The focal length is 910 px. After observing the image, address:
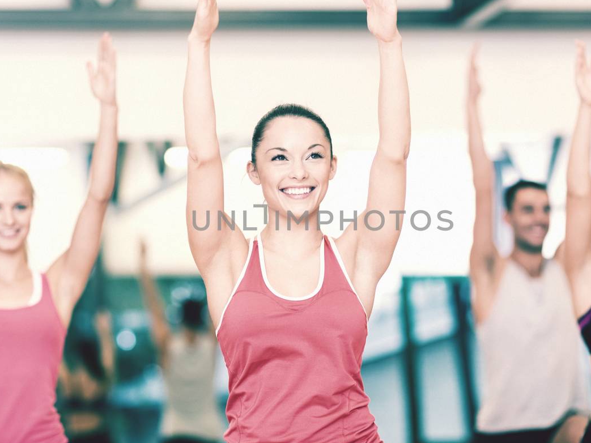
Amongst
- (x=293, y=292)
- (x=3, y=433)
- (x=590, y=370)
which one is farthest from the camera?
(x=590, y=370)

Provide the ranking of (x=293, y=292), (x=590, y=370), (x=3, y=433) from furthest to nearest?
(x=590, y=370) > (x=3, y=433) > (x=293, y=292)

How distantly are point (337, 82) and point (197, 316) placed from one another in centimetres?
142

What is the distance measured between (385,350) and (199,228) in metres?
2.19

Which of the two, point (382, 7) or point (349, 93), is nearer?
point (382, 7)

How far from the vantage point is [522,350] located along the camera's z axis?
4.52 metres

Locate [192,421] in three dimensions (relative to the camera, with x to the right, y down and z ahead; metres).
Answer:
(-0.50, 0.98, 4.48)

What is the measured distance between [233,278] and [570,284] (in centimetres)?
181

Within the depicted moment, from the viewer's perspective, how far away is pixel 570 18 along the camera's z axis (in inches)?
193

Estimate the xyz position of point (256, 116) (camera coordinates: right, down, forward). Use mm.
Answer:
(-202, -546, 4740)

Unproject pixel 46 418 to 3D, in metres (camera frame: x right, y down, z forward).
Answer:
(-0.92, 0.73, 3.39)

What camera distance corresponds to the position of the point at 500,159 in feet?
15.5

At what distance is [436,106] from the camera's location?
482 centimetres

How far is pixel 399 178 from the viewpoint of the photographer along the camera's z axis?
2.76 metres

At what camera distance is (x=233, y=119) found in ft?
15.5

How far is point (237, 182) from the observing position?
4.60 m

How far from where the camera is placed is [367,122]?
4.79 metres

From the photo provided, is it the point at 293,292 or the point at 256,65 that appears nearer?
the point at 293,292

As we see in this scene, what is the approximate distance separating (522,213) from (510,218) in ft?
0.23

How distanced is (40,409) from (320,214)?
181 cm

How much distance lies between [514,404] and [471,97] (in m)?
1.53

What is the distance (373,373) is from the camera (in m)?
4.60

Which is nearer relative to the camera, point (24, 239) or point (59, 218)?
point (24, 239)
